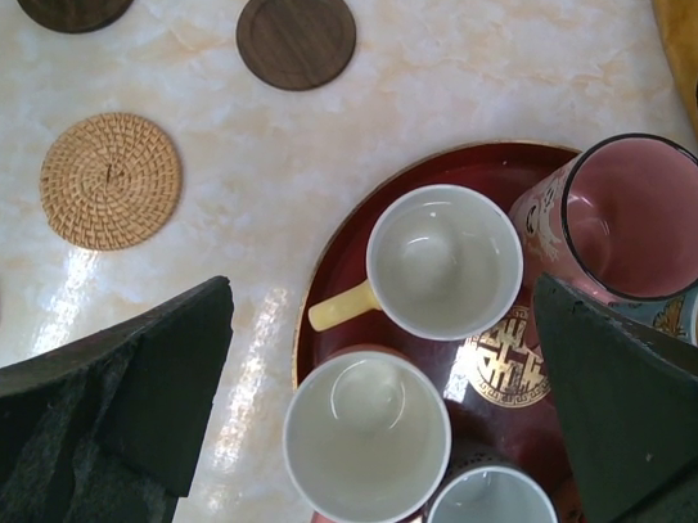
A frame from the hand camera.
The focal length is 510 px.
(1) Hey, the place where the yellow-handled cup located at (444, 253) is: how would the red tray located at (492, 382) have to move to get there, in the camera's left/right, up/down and forward/back? (Unit: meters) Round it.
Solution: left: 0.04, then up: 0.09, then back: 0.01
(2) With the yellow-handled cup located at (444, 253) as the reference, is the woven coaster located at (109, 176) to its left or right in the image?
Solution: left
(3) What horizontal direction, left or right, takes the tall pink cup located at (624, 224) to the round wooden coaster located at (296, 27) in this picture?
Solution: left
(4) fingertips short of the tall pink cup located at (624, 224) after moving the gripper 0.08 metres forward?
Solution: yep
(5) If we drive the gripper forward 0.08 metres, do the fingertips go past the point where they'd be even with the woven coaster located at (109, 176)?
Solution: nope
